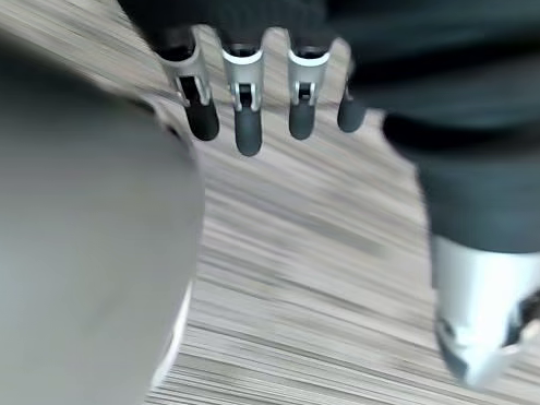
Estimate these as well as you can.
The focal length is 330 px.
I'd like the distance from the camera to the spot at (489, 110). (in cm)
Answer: 5.5 centimeters
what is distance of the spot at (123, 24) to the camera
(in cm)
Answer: 52.2 centimeters
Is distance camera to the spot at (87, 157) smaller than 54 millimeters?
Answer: No
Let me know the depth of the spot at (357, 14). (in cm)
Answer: 5.1 centimeters
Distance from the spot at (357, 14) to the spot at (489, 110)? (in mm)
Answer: 27 millimeters
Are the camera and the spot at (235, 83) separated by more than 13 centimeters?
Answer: Yes
